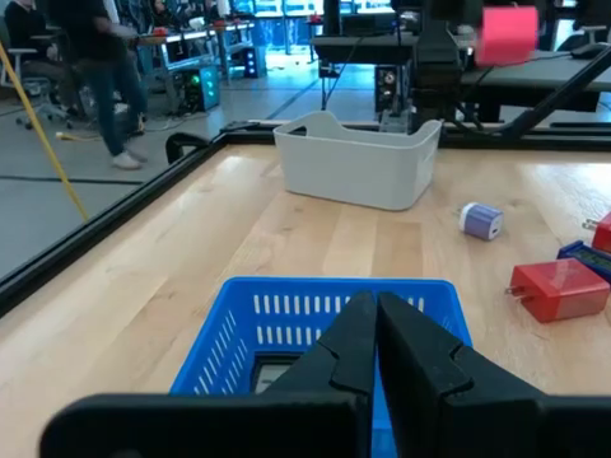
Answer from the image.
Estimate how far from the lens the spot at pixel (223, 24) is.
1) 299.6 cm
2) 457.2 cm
2)
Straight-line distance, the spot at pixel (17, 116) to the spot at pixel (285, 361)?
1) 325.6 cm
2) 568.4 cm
2)
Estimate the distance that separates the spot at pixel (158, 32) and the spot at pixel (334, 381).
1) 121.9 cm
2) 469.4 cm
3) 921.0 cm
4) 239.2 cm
2)
